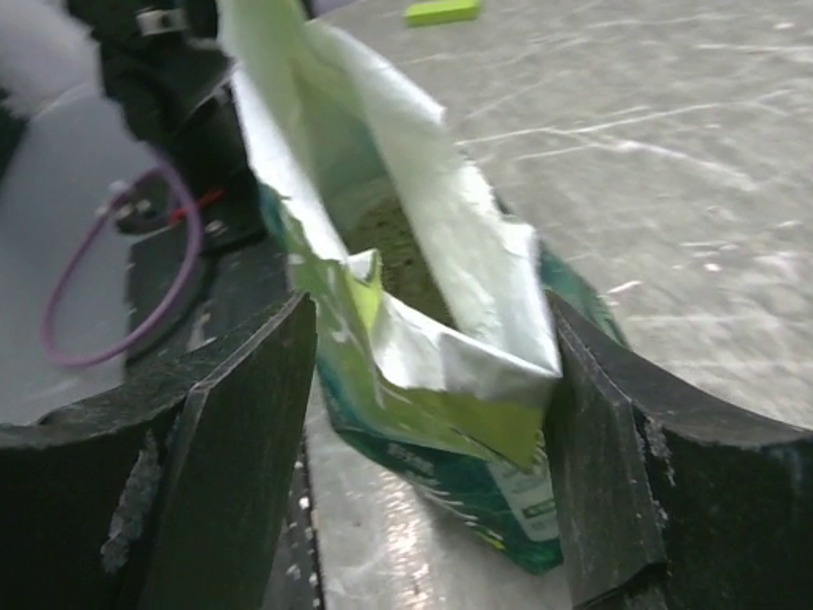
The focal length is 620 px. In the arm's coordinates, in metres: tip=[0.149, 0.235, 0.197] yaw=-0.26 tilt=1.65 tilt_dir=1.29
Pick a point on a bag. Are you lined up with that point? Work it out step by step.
Bag: pixel (441, 370)
Where the gripper would land if it went straight down: (429, 320)
Error right in the image ≈ 0.011 m
Error up in the image ≈ -0.032 m
Image right, in the arm's axes = (cos(yaw), sin(yaw)) = (cos(-0.26), sin(-0.26)) = (0.966, -0.257)
Image up, in the arm's axes = (-sin(yaw), cos(yaw)) = (0.257, 0.966)
Move = error right · image right + error up · image up = 0.011 · (0.966, -0.257) + (-0.032) · (0.257, 0.966) = (0.002, -0.034) m
Goal = tip + move = (0.149, 0.235) + (0.002, -0.034) = (0.151, 0.201) m
Length of the move = √(0.002² + (-0.034)²) = 0.034 m
Lined up (within 0.02 m)? 0.034 ≥ 0.02, so no
